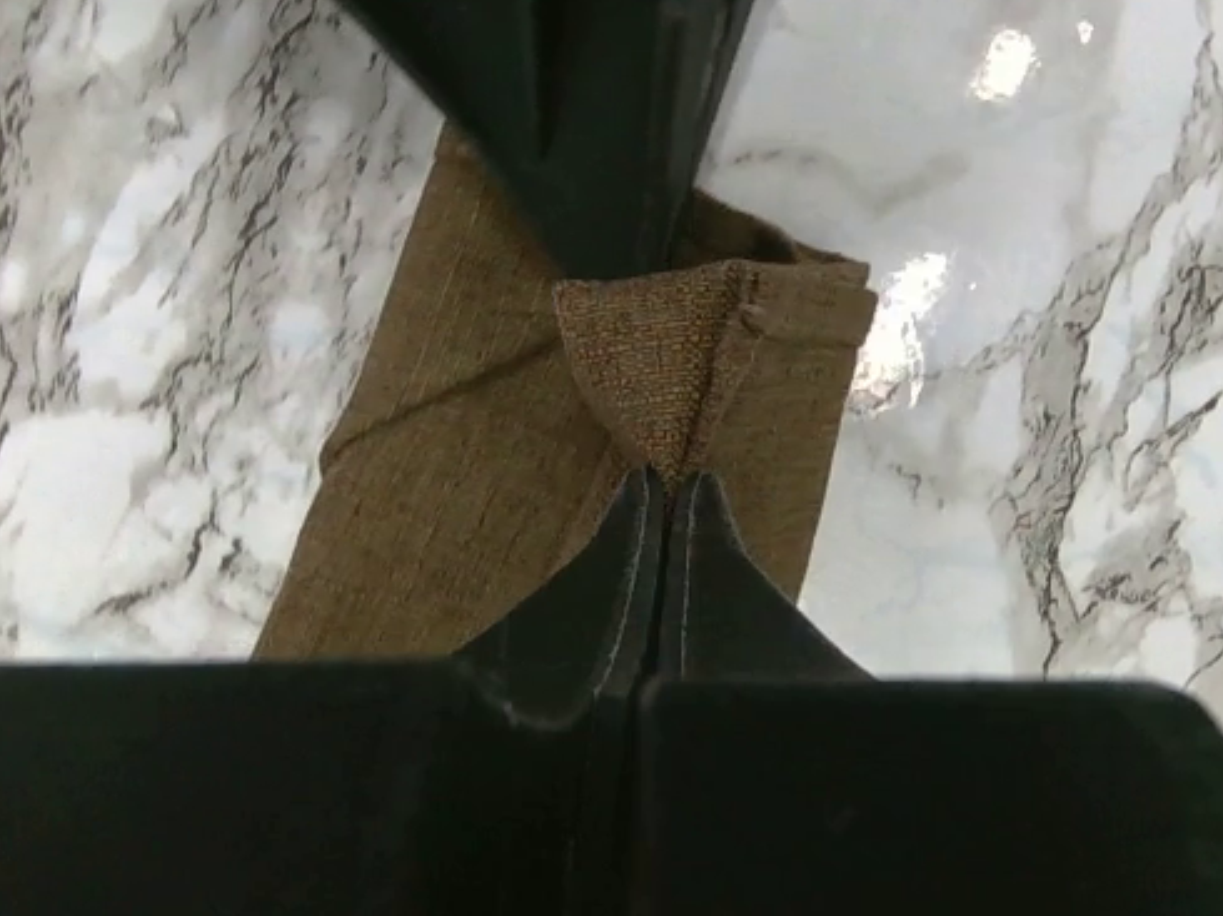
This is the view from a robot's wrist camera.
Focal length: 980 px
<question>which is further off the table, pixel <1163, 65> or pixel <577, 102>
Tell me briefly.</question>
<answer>It's pixel <577, 102>.</answer>
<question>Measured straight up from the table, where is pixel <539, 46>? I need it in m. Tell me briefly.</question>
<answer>It's 0.06 metres up.</answer>
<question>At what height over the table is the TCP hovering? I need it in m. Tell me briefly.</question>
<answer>I'd estimate 0.05 metres.</answer>
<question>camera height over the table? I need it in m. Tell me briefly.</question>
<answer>The camera is at 0.20 metres.</answer>
